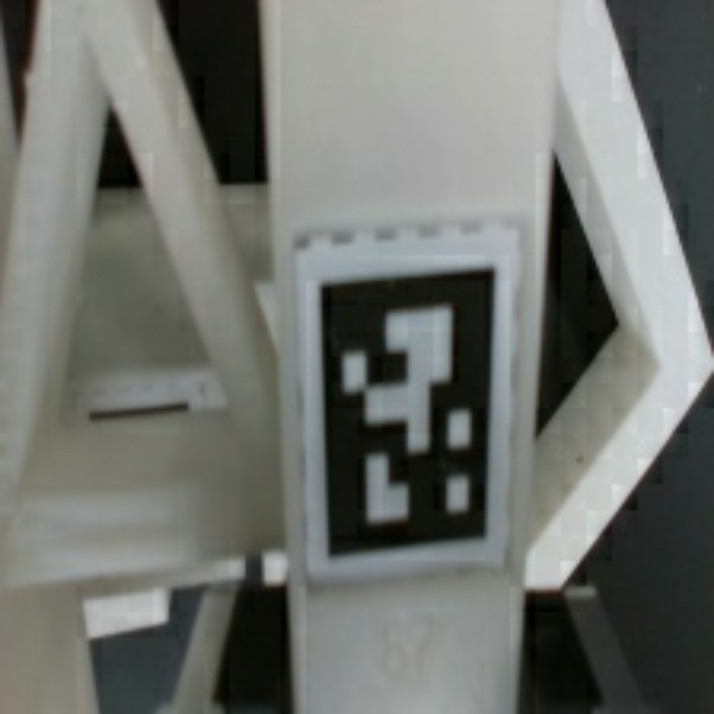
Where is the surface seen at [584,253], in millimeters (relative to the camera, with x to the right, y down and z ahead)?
(98, -24, 223)

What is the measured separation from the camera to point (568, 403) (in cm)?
23.4

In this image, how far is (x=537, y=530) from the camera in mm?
221

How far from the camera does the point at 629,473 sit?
0.22 m

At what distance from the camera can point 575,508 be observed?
0.22 m

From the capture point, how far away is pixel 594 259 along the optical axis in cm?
22.4

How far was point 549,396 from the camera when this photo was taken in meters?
0.23

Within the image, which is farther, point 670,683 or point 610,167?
point 670,683

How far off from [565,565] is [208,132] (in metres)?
0.18

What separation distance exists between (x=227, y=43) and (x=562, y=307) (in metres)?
0.15

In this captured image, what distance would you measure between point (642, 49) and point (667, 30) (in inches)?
0.47

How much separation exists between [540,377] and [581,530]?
1.63 inches

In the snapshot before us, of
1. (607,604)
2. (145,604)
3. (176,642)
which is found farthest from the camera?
(607,604)

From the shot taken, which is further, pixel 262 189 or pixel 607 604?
pixel 607 604

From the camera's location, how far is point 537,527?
22.2 cm

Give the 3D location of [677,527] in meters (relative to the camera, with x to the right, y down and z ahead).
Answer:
(0.167, 0.052, 0.267)

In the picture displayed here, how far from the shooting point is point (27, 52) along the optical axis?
0.17 metres

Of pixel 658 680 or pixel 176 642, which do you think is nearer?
pixel 176 642

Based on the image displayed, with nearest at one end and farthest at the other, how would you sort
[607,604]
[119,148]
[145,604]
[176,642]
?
[119,148], [145,604], [176,642], [607,604]

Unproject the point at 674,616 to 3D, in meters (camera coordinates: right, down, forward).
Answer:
(0.173, 0.083, 0.280)

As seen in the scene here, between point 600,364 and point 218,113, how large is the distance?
0.580 ft

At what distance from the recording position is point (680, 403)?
8.51 inches
